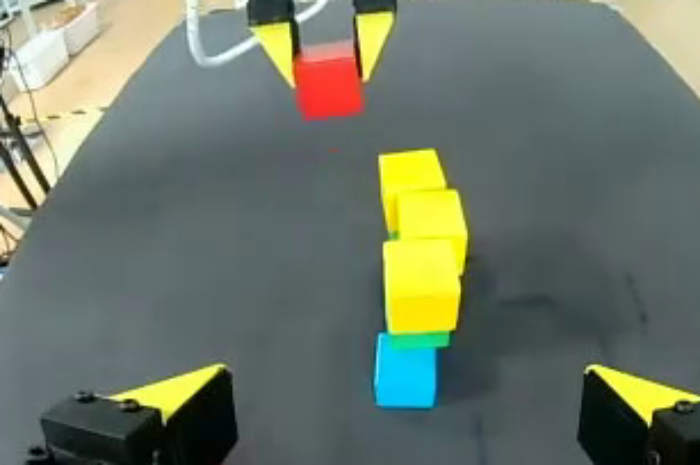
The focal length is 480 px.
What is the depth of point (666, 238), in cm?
32.8
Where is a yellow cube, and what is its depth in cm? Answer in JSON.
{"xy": [422, 283], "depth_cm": 19.3}
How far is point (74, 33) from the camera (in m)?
2.347
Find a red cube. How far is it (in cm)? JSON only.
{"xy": [327, 71], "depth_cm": 22.5}
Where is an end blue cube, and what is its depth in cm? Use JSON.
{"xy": [402, 370], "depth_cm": 22.9}
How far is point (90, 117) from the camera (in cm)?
185.7
